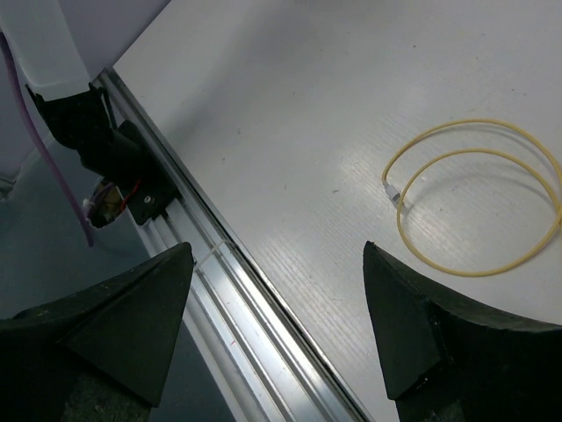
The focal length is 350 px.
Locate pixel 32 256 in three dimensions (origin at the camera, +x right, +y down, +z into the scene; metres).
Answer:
(-0.413, 0.076, 0.550)

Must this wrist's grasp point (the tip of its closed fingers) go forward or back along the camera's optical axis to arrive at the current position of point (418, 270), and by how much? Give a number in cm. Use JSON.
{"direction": "forward", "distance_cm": 13.6}

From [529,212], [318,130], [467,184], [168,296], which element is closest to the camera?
[168,296]

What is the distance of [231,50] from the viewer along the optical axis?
1.667ft

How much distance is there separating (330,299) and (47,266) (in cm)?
45.5

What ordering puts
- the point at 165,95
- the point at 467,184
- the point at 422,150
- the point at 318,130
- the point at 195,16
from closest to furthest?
the point at 467,184 < the point at 422,150 < the point at 318,130 < the point at 165,95 < the point at 195,16

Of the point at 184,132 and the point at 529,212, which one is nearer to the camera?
the point at 529,212

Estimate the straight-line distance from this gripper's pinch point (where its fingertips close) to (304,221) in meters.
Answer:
0.20

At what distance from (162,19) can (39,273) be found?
0.49m

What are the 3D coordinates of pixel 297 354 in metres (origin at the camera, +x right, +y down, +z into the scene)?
(0.008, 0.129, 0.305)

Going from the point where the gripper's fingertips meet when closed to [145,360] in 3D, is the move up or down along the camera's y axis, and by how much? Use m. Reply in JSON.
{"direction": "down", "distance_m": 0.027}

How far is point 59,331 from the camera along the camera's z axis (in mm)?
66

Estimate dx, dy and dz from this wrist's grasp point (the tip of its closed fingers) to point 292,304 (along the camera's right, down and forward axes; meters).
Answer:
(0.010, 0.071, 0.175)

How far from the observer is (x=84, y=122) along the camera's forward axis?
0.39 meters

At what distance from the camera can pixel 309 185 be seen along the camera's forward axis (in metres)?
0.36

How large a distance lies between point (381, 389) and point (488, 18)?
36.0 centimetres

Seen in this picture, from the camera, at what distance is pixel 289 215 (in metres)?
0.36

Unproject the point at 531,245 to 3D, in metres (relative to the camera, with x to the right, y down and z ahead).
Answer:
(0.182, 0.027, 0.255)

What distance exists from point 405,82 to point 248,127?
191 millimetres

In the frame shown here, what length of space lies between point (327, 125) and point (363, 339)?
223mm

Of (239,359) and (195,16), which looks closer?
(239,359)

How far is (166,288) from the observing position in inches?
4.70

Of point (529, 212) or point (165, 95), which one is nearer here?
point (529, 212)

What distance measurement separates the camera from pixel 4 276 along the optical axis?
0.56 m

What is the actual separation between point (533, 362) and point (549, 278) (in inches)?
9.85

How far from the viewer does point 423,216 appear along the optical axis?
0.980 ft

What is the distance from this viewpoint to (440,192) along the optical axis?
30.0 cm
